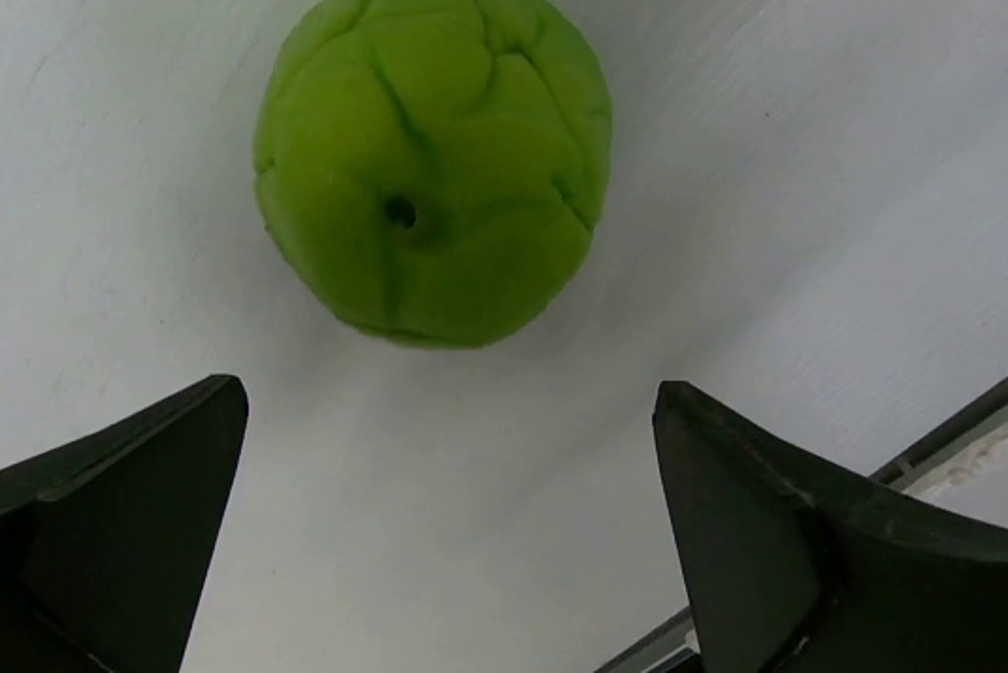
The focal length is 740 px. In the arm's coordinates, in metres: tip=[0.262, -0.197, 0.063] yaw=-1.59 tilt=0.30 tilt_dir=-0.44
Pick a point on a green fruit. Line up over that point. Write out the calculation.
Green fruit: at (434, 134)
Going straight down, the gripper lands at: (427, 262)
Gap right in the image ≈ -0.001 m
Gap up in the image ≈ 0.058 m
Image right, in the arm's axes = (cos(yaw), sin(yaw)) = (cos(-1.59), sin(-1.59)) = (-0.019, -1.000)
Image up, in the arm's axes = (-sin(yaw), cos(yaw)) = (1.000, -0.019)
Move = gap right × image right + gap up × image up = -0.001 × (-0.019, -1.000) + 0.058 × (1.000, -0.019) = (0.058, 0.000) m
Target = tip + move = (0.262, -0.197) + (0.058, 0.000) = (0.320, -0.197) m
Length of the move = √(0.058² + 0.000²) = 0.058 m
Lined up already (within 0.02 m)? 0.058 ≥ 0.02, so no
